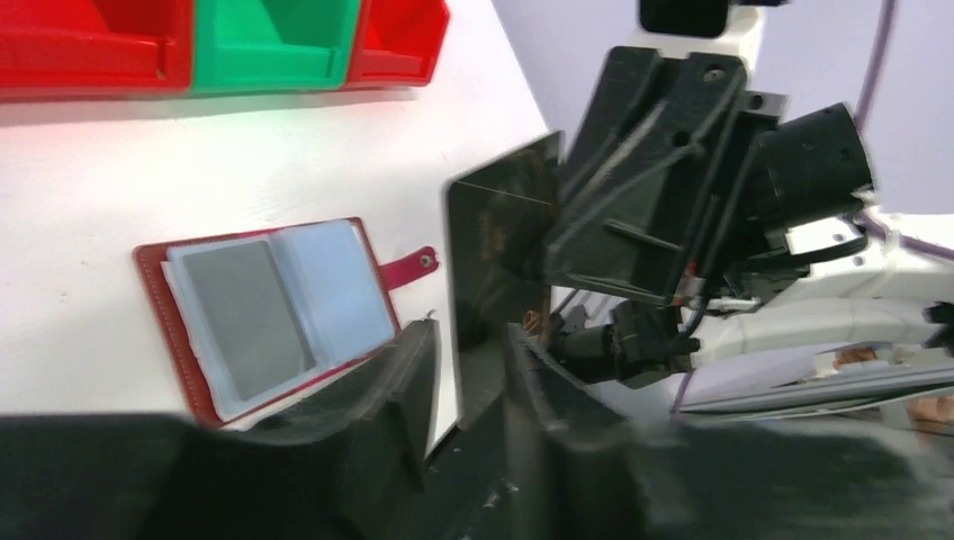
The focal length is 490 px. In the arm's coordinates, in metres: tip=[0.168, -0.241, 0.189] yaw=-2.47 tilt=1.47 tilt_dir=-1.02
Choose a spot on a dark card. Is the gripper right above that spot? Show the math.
Dark card: at (502, 197)
Going straight down, the gripper lands at: (468, 329)
Error right in the image ~ -0.017 m, ignoring height (the point only appears right of the landing spot because of the viewpoint)
Error up in the image ~ 0.026 m
Image right, in the arm's axes = (cos(yaw), sin(yaw)) = (cos(-2.47), sin(-2.47)) = (-0.783, -0.622)
Image up, in the arm's axes = (-sin(yaw), cos(yaw)) = (0.622, -0.783)
Move = error right * image right + error up * image up = -0.017 * (-0.783, -0.622) + 0.026 * (0.622, -0.783) = (0.029, -0.010) m
New position = tip + move = (0.168, -0.241) + (0.029, -0.010) = (0.197, -0.251) m
Length of the move = sqrt(0.029**2 + (-0.010)**2) = 0.031 m
Lined up (within 0.02 m)? 0.031 >= 0.02, so no
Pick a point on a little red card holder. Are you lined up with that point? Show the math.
Little red card holder: at (269, 298)
Going straight down, the gripper lands at: (468, 329)
Error right in the image ~ 0.013 m, ignoring height (the point only appears left of the landing spot because of the viewpoint)
Error up in the image ~ 0.073 m
Image right, in the arm's axes = (cos(yaw), sin(yaw)) = (cos(-2.47), sin(-2.47)) = (-0.783, -0.622)
Image up, in the arm's axes = (-sin(yaw), cos(yaw)) = (0.622, -0.783)
Move = error right * image right + error up * image up = 0.013 * (-0.783, -0.622) + 0.073 * (0.622, -0.783) = (0.035, -0.065) m
New position = tip + move = (0.168, -0.241) + (0.035, -0.065) = (0.203, -0.306) m
Length of the move = sqrt(0.035**2 + (-0.065)**2) = 0.074 m
Lined up (within 0.02 m)? 0.074 >= 0.02, so no
